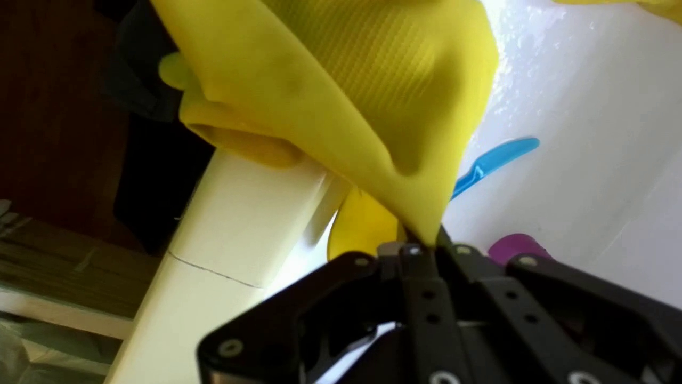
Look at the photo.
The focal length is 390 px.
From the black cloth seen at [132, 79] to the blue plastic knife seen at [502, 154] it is 812 millimeters.
